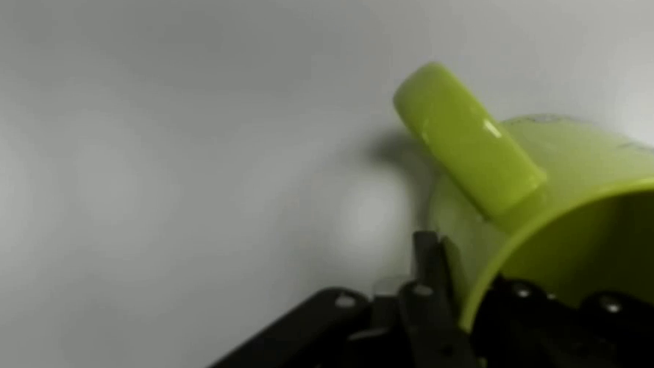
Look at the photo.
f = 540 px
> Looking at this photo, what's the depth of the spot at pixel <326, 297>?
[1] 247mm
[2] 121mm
2
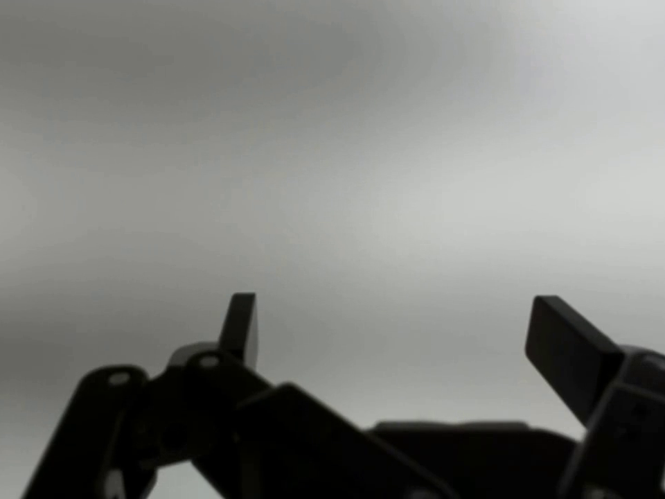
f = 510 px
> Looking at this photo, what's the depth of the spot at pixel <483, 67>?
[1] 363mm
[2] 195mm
1
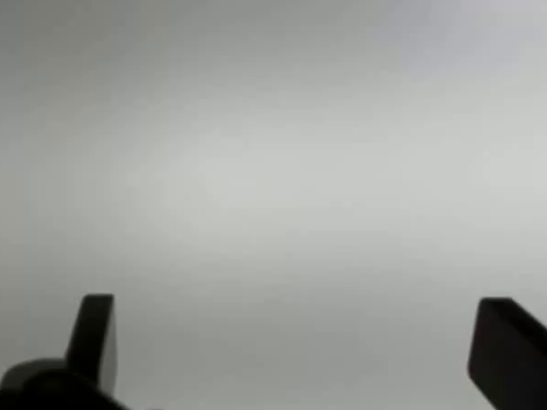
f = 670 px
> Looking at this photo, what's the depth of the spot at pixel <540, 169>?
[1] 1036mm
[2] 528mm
2
